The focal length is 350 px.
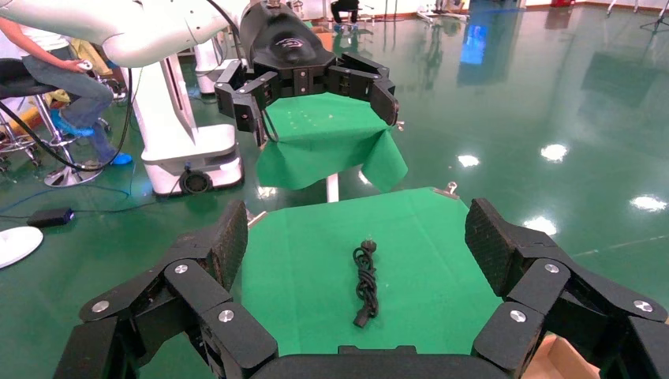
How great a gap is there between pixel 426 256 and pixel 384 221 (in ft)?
0.48

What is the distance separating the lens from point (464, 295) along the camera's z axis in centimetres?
67.4

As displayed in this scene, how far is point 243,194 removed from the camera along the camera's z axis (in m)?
2.01

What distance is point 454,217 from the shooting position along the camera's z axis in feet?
2.87

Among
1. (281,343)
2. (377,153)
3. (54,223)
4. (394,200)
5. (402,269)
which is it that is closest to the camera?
(281,343)

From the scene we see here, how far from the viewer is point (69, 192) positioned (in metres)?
2.12

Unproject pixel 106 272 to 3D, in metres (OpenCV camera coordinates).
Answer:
(-1.067, 0.365, 1.583)

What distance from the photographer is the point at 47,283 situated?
4.977 ft

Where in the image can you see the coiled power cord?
[364, 285]

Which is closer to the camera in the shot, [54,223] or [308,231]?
[308,231]

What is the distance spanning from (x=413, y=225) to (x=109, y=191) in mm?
2054

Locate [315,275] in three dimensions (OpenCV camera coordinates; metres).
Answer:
(-0.045, 0.172, 0.725)

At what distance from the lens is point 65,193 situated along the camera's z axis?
2123mm

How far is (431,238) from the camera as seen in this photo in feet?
2.67

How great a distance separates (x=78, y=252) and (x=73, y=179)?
0.83 m

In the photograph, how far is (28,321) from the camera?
1358mm

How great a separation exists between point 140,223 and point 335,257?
1544 mm

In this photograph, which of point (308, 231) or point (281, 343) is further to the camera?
point (308, 231)
